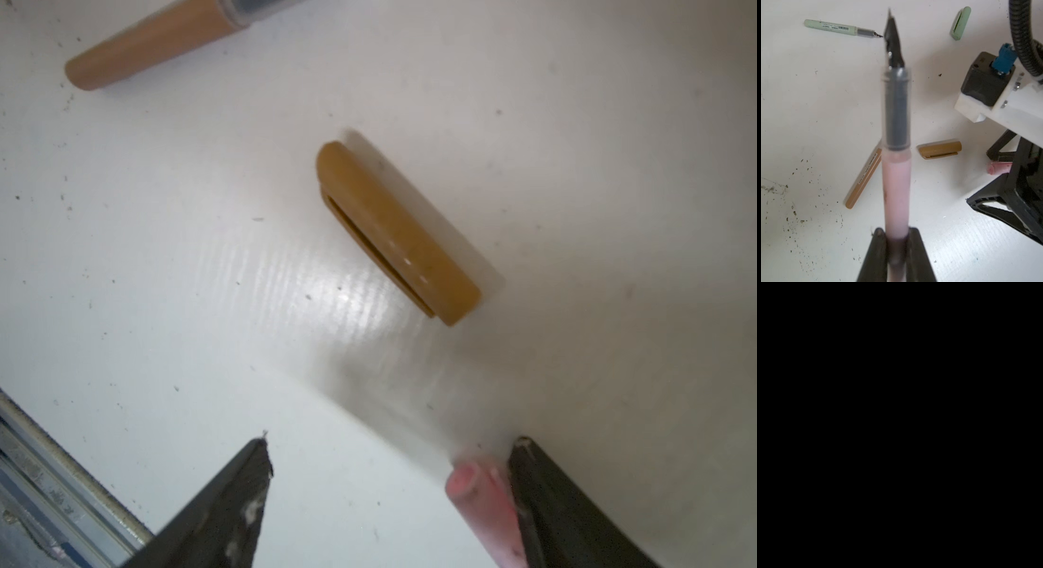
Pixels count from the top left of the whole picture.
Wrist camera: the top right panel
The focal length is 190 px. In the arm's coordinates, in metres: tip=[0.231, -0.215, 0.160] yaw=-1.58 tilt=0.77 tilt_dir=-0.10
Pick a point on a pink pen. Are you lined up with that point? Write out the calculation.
Pink pen: at (895, 174)
Where the gripper would land if it went straight down: (897, 237)
Offset right in the image ≈ -0.003 m
Offset up in the image ≈ 0.027 m
Image right, in the arm's axes = (cos(yaw), sin(yaw)) = (cos(-1.58), sin(-1.58)) = (-0.009, -1.000)
Image up, in the arm's axes = (-sin(yaw), cos(yaw)) = (1.000, -0.009)
Move = offset right * image right + offset up * image up = -0.003 * (-0.009, -1.000) + 0.027 * (1.000, -0.009) = (0.027, 0.003) m
New position = tip + move = (0.231, -0.215) + (0.027, 0.003) = (0.258, -0.212) m
Length of the move = sqrt(0.027^2 + 0.003^2) = 0.027 m
Lined up (within 0.02 m)? 0.027 >= 0.02, so no
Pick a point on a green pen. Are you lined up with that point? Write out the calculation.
Green pen: at (838, 27)
Where the gripper would land if it went straight down: (897, 237)
Offset right in the image ≈ -0.077 m
Offset up in the image ≈ 0.250 m
Image right, in the arm's axes = (cos(yaw), sin(yaw)) = (cos(-1.58), sin(-1.58)) = (-0.009, -1.000)
Image up, in the arm's axes = (-sin(yaw), cos(yaw)) = (1.000, -0.009)
Move = offset right * image right + offset up * image up = -0.077 * (-0.009, -1.000) + 0.250 * (1.000, -0.009) = (0.251, 0.075) m
New position = tip + move = (0.231, -0.215) + (0.251, 0.075) = (0.482, -0.140) m
Length of the move = sqrt(0.251^2 + 0.075^2) = 0.262 m
Lined up (within 0.02 m)? 0.262 >= 0.02, so no
